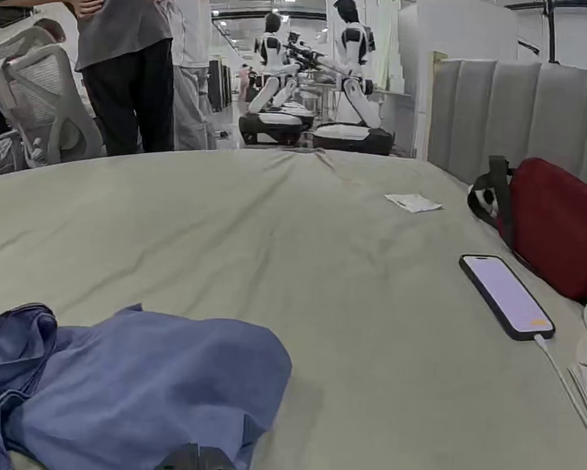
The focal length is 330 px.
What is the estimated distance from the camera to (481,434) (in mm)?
204

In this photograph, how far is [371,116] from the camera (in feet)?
9.656

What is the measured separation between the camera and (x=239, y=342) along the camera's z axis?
0.194 metres

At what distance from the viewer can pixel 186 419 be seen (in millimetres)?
146

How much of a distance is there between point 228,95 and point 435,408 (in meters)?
6.523

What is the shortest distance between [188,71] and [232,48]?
5.319m

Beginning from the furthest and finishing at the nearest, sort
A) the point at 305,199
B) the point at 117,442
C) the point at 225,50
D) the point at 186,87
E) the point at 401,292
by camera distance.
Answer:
1. the point at 225,50
2. the point at 186,87
3. the point at 305,199
4. the point at 401,292
5. the point at 117,442

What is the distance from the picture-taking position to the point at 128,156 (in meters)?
0.992

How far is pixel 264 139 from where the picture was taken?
3.717 metres

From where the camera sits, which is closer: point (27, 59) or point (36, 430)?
point (36, 430)

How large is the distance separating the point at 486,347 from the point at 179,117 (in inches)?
64.42

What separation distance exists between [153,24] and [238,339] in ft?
3.768

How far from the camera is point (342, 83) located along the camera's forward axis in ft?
9.442

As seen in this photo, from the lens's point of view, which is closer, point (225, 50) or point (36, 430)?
point (36, 430)

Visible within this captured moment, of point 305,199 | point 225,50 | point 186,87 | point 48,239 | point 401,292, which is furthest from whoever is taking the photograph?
point 225,50

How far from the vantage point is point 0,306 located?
26.8 centimetres

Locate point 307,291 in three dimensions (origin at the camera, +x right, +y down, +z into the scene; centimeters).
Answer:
(1.5, 5.9, 35.2)

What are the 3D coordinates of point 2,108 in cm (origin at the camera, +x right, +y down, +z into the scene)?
(-115.7, -62.9, 97.8)

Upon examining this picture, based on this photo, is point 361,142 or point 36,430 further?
point 361,142

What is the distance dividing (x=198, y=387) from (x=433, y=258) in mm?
385

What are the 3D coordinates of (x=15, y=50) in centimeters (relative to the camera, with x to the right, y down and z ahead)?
(-93.9, -77.2, 82.7)

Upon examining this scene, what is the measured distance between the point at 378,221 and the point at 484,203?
0.268 meters

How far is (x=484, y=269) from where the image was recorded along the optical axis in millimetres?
420
